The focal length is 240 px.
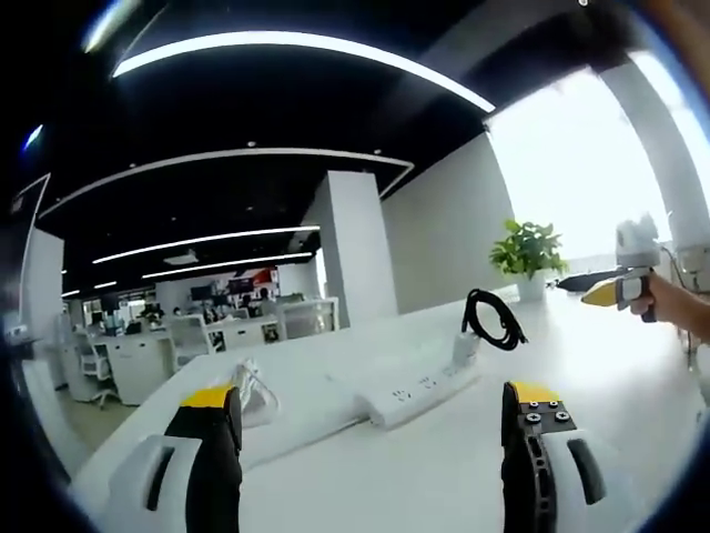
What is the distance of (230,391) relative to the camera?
0.092 m

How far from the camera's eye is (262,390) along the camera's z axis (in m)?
0.335

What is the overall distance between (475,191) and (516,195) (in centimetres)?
52.0

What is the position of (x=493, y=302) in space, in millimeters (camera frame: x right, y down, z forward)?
(165, 29, 270)

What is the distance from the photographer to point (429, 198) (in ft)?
10.016

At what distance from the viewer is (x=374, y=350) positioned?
625 millimetres

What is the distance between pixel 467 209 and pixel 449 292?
1112 mm

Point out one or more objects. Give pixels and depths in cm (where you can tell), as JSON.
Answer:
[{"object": "white desk", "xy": [444, 466], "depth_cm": 15.5}, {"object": "coiled black cable", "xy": [494, 321]}, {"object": "white charger block", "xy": [466, 347], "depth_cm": 32.1}, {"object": "crumpled white cord", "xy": [250, 389]}, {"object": "white power strip", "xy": [416, 391], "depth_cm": 28.1}, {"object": "potted green plant", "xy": [529, 258], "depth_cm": 76.0}]

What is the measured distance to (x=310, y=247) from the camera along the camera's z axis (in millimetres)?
5341

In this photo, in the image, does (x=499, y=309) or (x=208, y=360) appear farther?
(x=208, y=360)

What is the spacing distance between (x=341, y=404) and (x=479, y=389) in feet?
0.698

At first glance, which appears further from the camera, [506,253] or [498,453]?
[506,253]

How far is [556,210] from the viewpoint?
5.239ft

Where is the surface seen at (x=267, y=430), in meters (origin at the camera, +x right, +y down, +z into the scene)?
(-0.135, 0.207, 0.255)

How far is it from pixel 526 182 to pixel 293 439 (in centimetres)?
264.8

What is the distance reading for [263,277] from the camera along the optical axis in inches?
192.44

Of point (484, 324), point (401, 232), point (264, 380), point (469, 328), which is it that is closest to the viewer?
point (469, 328)

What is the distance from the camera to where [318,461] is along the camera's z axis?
0.190 metres
